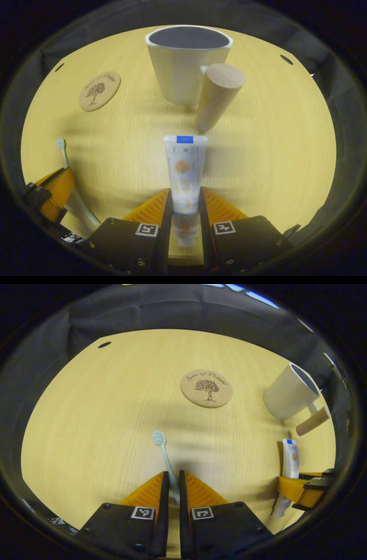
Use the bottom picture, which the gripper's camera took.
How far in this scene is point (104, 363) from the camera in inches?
9.37

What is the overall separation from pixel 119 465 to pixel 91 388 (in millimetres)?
192

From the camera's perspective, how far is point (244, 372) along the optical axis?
24.8 cm

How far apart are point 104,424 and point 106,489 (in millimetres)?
114

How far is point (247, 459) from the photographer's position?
0.521ft

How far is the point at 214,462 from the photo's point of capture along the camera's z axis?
0.155 meters

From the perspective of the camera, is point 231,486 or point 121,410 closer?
point 231,486

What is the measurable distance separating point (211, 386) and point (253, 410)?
0.092 meters

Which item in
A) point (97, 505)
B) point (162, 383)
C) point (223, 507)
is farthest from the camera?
point (162, 383)

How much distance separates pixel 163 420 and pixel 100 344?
495mm

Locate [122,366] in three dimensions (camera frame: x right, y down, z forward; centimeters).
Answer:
(-13.8, -14.8, 23.0)

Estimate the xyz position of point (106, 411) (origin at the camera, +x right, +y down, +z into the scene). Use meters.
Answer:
(-0.128, -0.022, 0.176)

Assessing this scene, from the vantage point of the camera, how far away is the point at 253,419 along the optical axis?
190mm

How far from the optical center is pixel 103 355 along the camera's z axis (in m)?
0.258

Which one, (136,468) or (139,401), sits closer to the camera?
(136,468)

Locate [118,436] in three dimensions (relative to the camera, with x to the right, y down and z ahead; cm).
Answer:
(-9.5, 2.5, 15.9)

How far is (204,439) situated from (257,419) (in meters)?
0.111

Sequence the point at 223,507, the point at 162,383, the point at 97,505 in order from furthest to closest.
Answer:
the point at 162,383
the point at 97,505
the point at 223,507

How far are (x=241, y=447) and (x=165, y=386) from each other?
0.167m

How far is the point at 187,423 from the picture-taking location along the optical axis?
0.581 feet

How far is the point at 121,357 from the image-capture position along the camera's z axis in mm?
247

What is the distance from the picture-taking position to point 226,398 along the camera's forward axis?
0.658ft

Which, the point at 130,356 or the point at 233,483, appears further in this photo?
the point at 130,356
